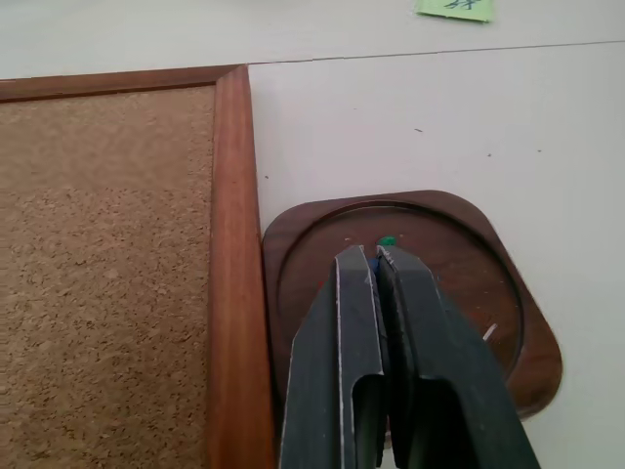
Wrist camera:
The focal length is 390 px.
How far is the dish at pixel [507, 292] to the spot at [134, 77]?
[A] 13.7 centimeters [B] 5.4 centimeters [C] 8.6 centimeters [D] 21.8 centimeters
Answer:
D
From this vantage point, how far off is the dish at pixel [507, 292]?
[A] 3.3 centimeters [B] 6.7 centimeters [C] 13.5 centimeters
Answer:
C
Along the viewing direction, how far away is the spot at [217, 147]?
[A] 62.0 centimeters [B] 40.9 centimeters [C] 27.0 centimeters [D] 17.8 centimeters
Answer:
D
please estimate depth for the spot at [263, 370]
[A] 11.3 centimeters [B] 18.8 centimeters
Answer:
A
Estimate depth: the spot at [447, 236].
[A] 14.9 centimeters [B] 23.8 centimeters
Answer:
A
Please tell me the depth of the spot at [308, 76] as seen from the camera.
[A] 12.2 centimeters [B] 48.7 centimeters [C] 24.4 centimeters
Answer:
C
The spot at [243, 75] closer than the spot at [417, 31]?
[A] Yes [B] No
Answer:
A
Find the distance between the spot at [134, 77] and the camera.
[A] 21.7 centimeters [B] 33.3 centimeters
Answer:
A
